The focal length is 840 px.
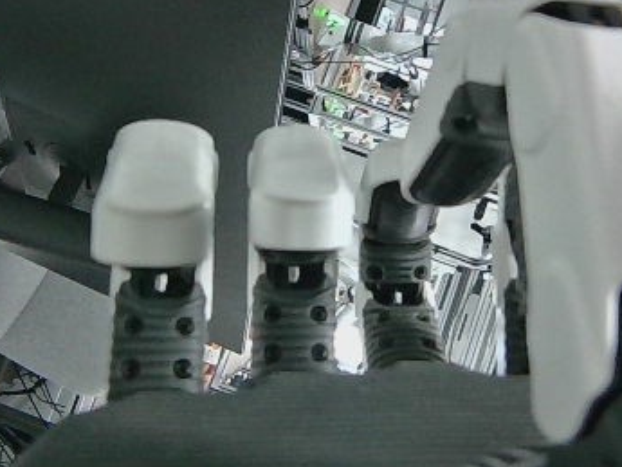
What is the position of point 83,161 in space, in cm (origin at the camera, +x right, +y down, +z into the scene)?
(-18.5, -5.9, 68.3)

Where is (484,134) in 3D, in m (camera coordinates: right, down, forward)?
(0.045, -0.026, 0.213)

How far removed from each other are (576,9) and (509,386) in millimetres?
96

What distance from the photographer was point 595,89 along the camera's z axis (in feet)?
0.513

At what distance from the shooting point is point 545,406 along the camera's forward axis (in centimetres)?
12.2

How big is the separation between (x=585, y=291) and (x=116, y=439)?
0.373 feet

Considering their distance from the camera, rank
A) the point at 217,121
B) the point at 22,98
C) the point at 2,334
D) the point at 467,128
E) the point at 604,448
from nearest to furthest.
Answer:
the point at 604,448 < the point at 467,128 < the point at 217,121 < the point at 22,98 < the point at 2,334

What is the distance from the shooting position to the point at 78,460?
0.185 metres

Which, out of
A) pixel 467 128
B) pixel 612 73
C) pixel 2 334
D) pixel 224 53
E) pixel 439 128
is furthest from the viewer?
pixel 2 334

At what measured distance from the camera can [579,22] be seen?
0.205 meters

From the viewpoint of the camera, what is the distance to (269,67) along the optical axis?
0.530 metres

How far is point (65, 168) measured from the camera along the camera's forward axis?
0.685 m

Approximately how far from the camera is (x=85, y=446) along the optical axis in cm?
19.0

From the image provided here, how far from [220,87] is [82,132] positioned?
0.505ft

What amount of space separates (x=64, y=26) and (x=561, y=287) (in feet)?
1.656

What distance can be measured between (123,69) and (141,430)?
16.71 inches

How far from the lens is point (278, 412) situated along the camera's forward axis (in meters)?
0.206

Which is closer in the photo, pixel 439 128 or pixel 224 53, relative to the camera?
pixel 439 128

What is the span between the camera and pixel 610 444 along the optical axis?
0.111m

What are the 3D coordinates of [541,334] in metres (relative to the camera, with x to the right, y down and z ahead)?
(0.036, 0.016, 0.131)

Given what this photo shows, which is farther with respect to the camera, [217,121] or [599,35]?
[217,121]

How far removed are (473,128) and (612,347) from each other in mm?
72

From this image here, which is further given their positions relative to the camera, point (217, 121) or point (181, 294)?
point (217, 121)
